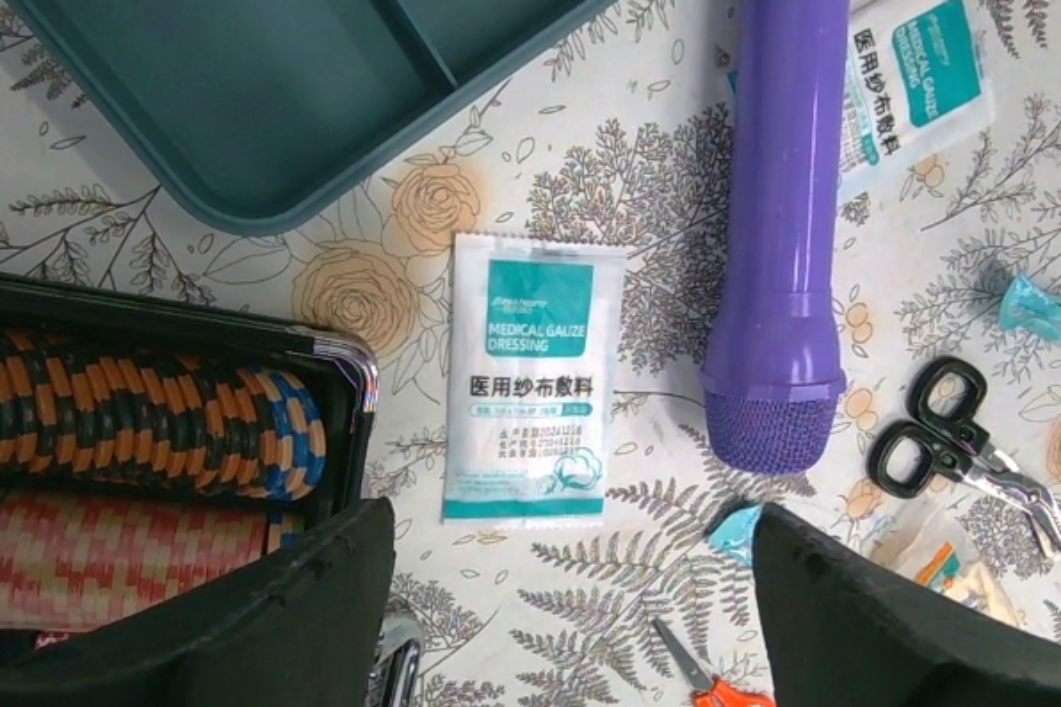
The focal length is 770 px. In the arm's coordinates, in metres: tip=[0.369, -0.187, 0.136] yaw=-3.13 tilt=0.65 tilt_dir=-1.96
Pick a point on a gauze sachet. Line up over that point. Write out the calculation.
Gauze sachet: at (526, 374)
Where the gripper would land: (471, 381)
Gap right in the image ≈ 0.018 m
Gap up in the image ≈ 0.002 m
Image right, in the arm's axes = (cos(yaw), sin(yaw)) = (cos(-3.13), sin(-3.13)) = (-1.000, -0.012)
Image up, in the arm's axes = (-sin(yaw), cos(yaw)) = (0.012, -1.000)
Move = gap right * image right + gap up * image up = 0.018 * (-1.000, -0.012) + 0.002 * (0.012, -1.000) = (-0.018, -0.002) m
New position = tip + move = (0.369, -0.187) + (-0.018, -0.002) = (0.351, -0.189) m
Length of the move = sqrt((-0.018)^2 + (-0.002)^2) = 0.018 m
Lined up before the move (within 0.02 m)? 0.018 < 0.02, so yes
